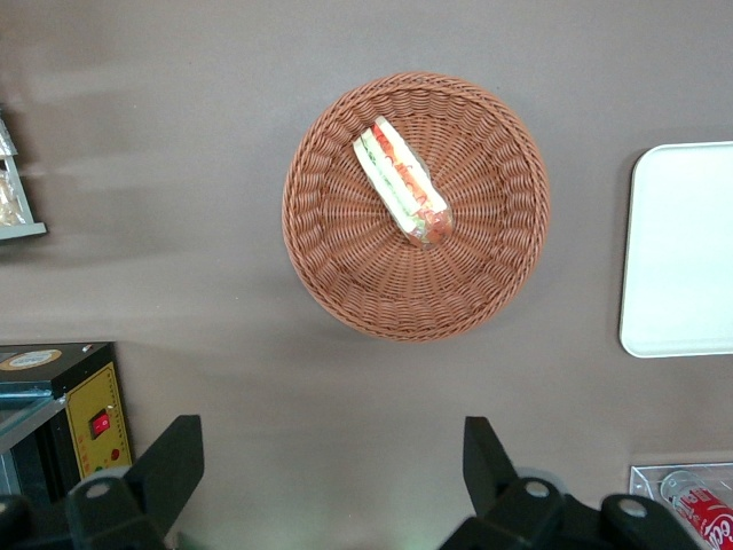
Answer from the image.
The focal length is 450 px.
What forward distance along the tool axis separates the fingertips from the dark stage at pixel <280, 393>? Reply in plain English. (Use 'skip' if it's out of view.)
skip
